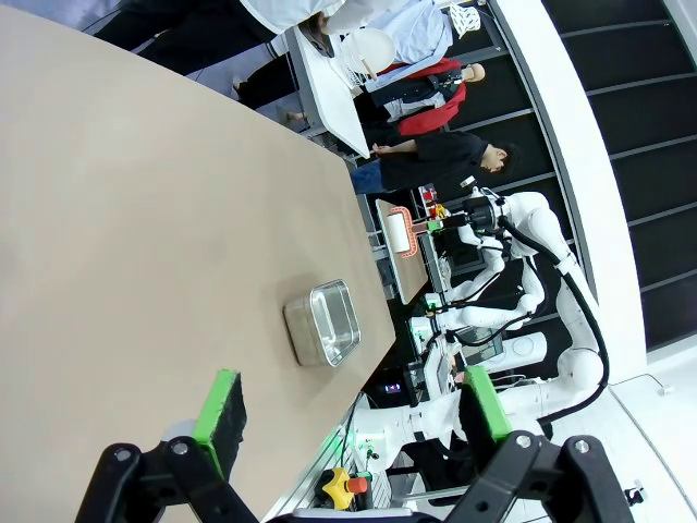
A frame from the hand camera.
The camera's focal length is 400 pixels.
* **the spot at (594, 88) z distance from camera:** 345 centimetres.
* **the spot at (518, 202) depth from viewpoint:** 100 centimetres.
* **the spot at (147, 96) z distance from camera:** 41 centimetres.
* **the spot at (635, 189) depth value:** 342 centimetres.
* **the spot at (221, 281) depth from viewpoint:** 48 centimetres.
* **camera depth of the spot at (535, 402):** 87 centimetres.
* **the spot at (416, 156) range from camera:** 232 centimetres.
